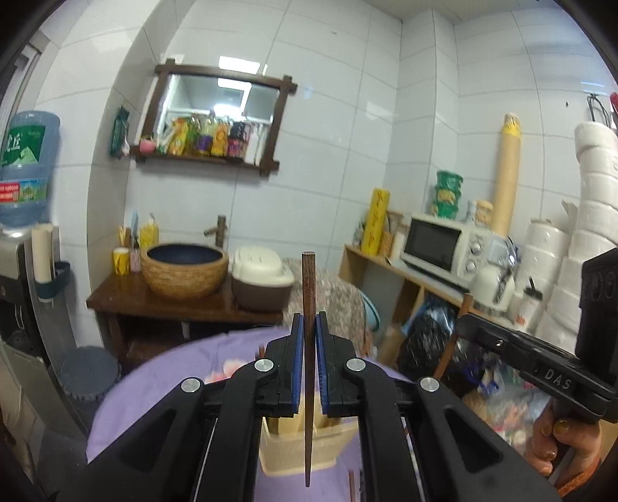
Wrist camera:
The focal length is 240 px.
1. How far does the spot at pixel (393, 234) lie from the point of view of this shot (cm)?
~122.8 cm
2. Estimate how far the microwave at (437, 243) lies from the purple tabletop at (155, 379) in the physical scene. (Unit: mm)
~1101 mm
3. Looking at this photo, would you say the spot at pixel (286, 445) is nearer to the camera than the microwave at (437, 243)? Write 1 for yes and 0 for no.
1
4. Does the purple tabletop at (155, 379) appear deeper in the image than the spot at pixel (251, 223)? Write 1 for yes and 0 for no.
0
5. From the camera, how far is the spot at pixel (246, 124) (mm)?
~951 mm
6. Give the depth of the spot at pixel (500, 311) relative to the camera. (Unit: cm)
~58.6 cm
